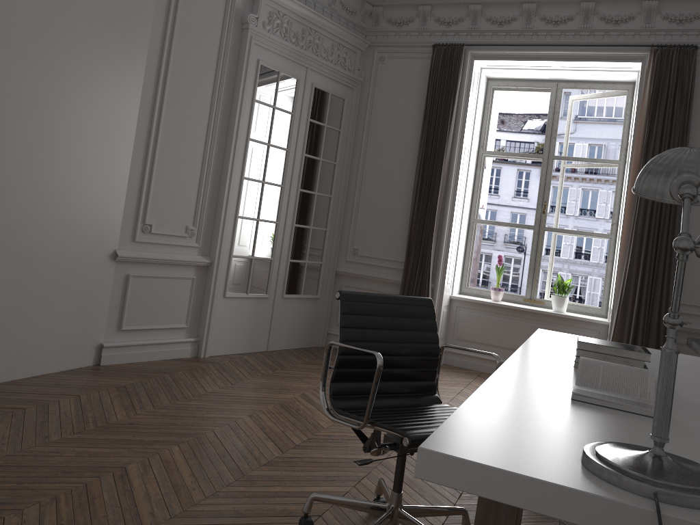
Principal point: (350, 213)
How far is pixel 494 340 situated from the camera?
591 cm

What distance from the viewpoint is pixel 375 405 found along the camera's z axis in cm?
230

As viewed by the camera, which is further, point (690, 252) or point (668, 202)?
point (668, 202)

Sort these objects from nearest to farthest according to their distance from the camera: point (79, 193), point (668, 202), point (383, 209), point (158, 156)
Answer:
point (668, 202) → point (79, 193) → point (158, 156) → point (383, 209)

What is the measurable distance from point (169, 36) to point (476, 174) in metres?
3.44

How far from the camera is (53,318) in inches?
152

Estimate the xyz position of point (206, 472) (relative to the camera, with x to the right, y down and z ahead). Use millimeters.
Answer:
(-646, 1161, 2712)

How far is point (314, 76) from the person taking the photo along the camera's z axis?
224 inches

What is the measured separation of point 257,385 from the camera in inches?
168

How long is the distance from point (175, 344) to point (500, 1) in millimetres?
4249

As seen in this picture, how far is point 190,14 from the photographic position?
15.2 ft

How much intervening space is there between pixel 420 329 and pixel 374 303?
0.81 ft

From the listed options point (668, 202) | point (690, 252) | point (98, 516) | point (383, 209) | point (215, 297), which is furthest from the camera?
point (383, 209)

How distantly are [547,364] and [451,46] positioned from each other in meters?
4.15

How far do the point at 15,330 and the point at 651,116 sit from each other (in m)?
5.08

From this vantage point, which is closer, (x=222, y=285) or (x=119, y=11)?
(x=119, y=11)

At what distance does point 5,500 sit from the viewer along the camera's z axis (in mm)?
2224

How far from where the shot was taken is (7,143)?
3431 mm

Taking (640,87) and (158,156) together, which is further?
(640,87)

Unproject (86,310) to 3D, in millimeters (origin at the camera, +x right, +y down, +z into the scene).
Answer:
(-1791, 656, 4106)

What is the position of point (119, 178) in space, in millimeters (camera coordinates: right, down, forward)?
(-1620, -249, 4254)

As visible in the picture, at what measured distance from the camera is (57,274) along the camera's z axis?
386cm

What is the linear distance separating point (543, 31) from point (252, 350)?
395cm
